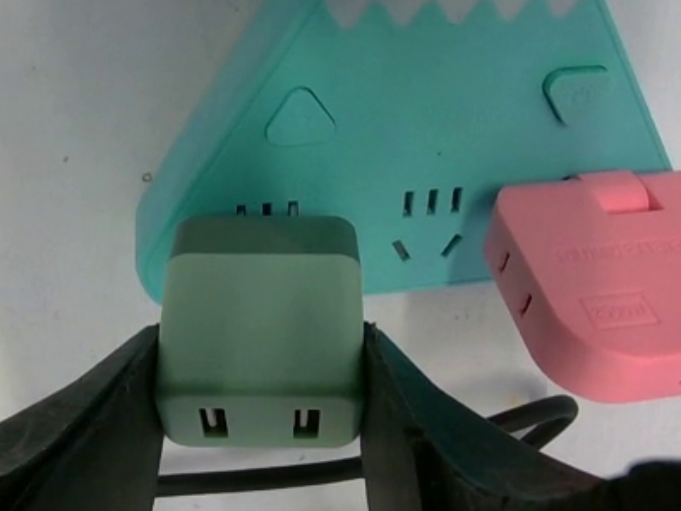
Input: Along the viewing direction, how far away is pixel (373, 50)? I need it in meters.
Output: 0.14 m.
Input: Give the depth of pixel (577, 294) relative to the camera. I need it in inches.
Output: 6 in from the camera.
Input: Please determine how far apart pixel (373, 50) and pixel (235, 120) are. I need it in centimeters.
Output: ~3 cm
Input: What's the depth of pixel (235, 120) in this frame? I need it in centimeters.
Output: The camera is 15 cm from pixel (235, 120).
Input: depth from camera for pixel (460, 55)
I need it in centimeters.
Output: Approximately 15 cm.
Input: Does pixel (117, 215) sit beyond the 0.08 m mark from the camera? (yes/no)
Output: Yes
